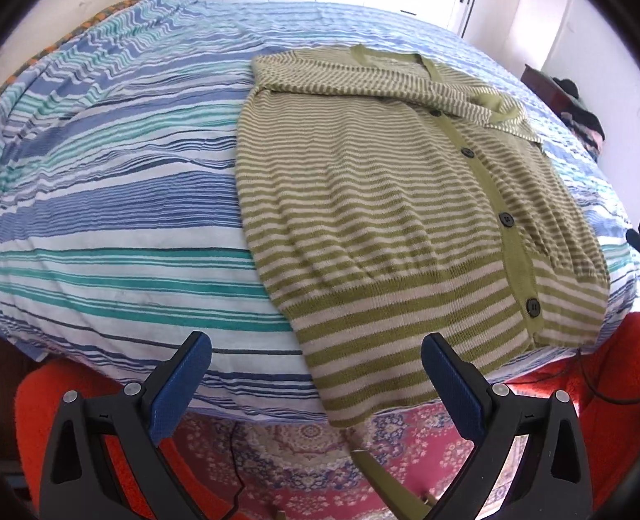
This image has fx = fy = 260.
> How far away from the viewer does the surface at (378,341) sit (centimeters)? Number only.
14.7
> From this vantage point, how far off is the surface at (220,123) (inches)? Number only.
9.2
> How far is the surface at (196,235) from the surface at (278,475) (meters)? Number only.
0.574
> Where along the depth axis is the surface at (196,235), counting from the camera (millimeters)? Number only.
162
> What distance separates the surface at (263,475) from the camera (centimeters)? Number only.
42.0
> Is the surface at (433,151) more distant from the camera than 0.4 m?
No.
